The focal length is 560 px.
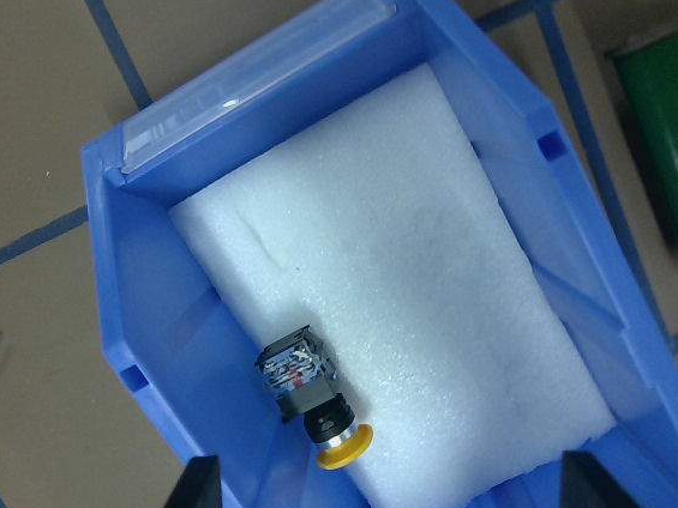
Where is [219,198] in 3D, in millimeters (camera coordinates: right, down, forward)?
(-69, -32, 323)

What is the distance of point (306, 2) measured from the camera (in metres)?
0.32

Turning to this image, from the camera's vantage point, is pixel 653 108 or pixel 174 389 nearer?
pixel 174 389

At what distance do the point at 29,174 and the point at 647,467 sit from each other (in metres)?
0.41

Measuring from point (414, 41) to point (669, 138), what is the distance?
0.457 ft

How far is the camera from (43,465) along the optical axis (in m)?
0.39

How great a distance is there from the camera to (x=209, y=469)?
5.36 inches

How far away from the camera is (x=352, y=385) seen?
0.34m

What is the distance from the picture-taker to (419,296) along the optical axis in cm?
33.1

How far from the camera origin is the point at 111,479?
39.1 centimetres

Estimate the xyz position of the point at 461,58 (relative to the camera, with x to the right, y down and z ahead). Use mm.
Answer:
(52, -83, 236)

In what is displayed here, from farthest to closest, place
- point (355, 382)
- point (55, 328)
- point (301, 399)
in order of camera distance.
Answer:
point (55, 328)
point (355, 382)
point (301, 399)

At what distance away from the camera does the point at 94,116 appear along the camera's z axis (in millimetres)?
337

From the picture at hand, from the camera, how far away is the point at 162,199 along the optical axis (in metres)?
0.31

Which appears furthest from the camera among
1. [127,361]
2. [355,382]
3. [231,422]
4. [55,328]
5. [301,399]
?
[55,328]

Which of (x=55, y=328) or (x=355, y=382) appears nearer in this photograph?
(x=355, y=382)

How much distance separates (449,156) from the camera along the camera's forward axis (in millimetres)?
314

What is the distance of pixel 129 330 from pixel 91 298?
5.83 inches

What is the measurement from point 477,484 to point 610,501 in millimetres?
259

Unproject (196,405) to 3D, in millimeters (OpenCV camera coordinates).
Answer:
(-64, 69, 250)

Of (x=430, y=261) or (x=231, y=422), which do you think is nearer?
(x=231, y=422)

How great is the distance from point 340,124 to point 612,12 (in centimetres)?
17.0

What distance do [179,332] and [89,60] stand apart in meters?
0.18
